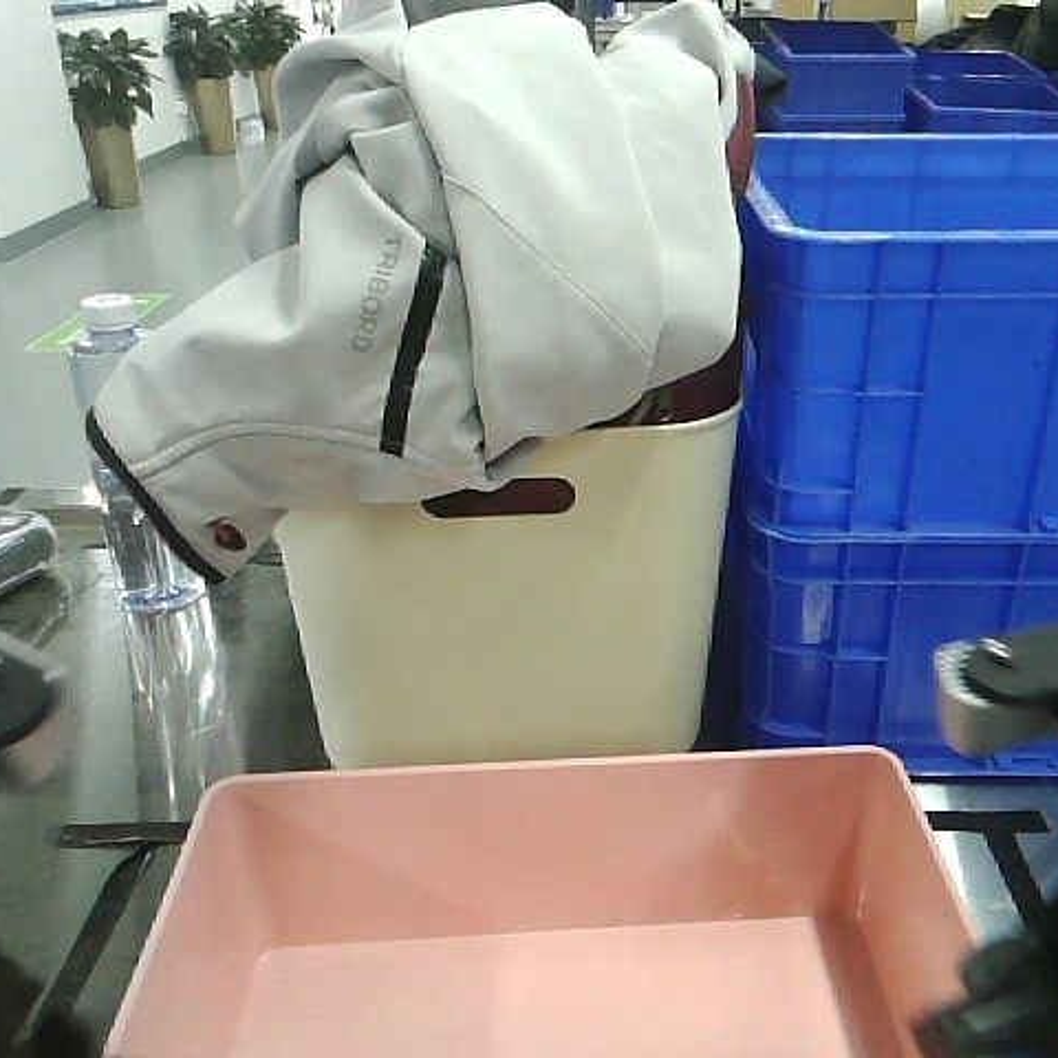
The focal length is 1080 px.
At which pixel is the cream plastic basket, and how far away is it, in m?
(594, 627), 0.586 m
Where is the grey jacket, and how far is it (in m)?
(466, 234), 0.410 m
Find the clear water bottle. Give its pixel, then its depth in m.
(168, 631), 0.806 m
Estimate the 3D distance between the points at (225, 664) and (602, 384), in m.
0.438
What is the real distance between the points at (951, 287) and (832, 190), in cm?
30.1
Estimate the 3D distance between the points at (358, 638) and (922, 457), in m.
0.311
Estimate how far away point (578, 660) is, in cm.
59.5
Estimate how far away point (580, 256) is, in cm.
43.2
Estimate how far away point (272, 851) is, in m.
0.517
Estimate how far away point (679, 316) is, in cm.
46.1
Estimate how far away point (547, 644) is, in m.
0.590
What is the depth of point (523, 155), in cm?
43.0
